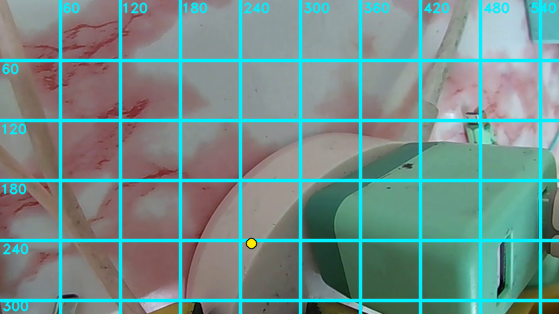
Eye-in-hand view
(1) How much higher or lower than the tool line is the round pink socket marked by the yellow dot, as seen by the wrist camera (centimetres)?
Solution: up: 1.9
